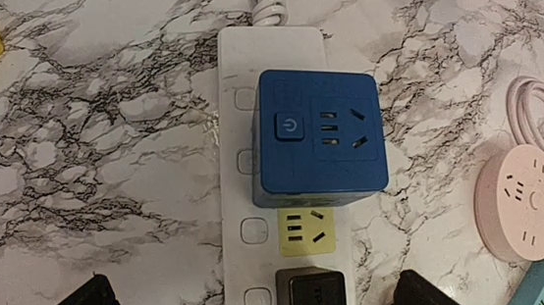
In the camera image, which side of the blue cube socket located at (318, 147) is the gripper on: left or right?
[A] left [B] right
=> A
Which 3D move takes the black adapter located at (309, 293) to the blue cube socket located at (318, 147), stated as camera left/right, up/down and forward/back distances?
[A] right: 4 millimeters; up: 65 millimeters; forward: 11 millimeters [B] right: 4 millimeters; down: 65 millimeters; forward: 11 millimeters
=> A
